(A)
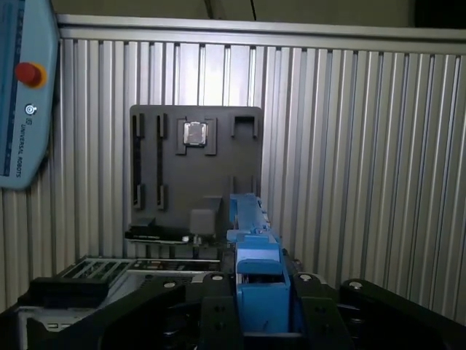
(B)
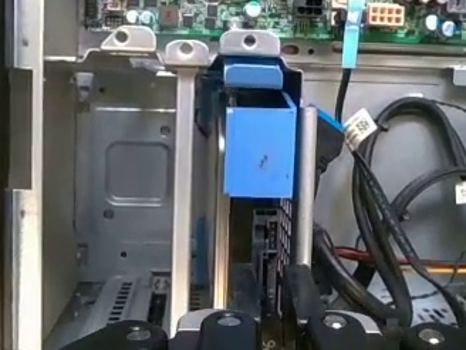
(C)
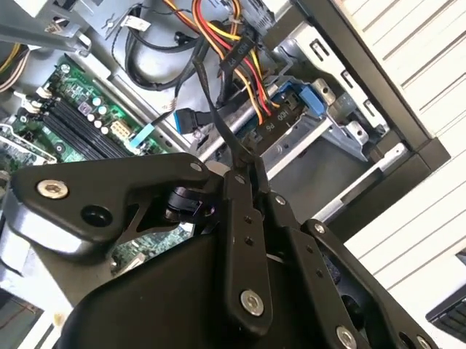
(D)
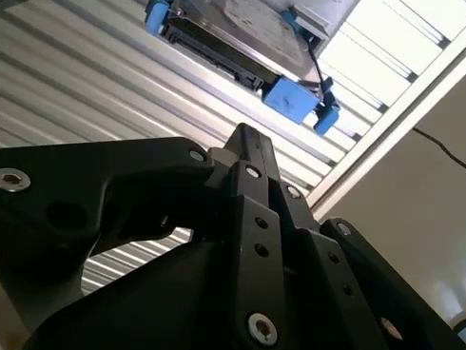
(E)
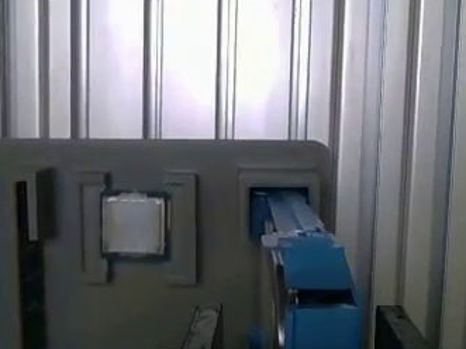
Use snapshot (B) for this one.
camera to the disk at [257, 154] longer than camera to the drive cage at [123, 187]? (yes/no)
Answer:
no
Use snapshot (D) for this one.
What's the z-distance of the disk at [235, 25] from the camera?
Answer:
~21.3 centimetres
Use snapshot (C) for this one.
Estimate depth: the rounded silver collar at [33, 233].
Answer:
~6.4 centimetres
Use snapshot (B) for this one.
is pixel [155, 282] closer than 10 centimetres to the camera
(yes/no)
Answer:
no
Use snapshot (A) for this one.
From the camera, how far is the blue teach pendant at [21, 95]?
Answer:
~41.8 centimetres
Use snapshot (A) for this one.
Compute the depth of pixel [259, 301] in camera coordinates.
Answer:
~11.7 centimetres
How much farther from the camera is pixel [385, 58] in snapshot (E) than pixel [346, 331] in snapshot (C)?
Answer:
22.3 centimetres
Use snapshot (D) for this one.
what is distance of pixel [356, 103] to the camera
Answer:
~37.4 centimetres
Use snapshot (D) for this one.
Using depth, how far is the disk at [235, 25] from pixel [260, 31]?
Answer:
~2.4 centimetres
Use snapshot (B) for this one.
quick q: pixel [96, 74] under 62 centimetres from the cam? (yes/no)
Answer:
yes
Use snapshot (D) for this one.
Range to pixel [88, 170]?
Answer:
~8.4 centimetres
